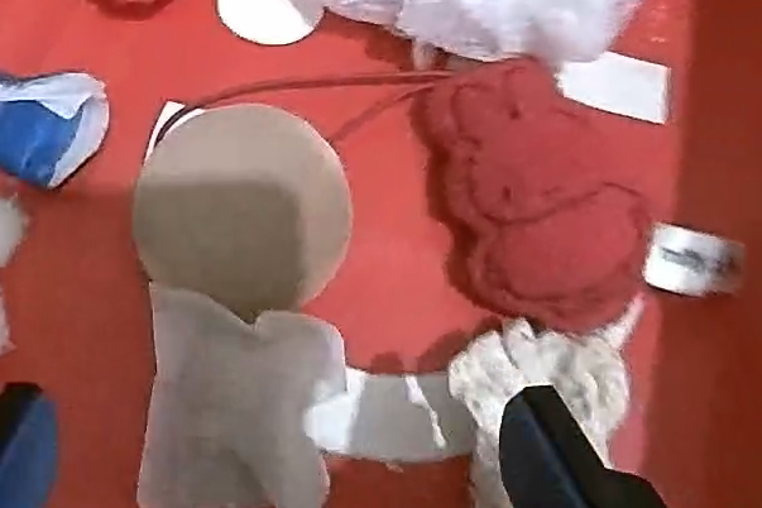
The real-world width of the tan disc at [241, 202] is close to 5.4cm.
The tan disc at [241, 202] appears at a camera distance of 18.8cm.
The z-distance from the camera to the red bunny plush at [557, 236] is 16.0cm.
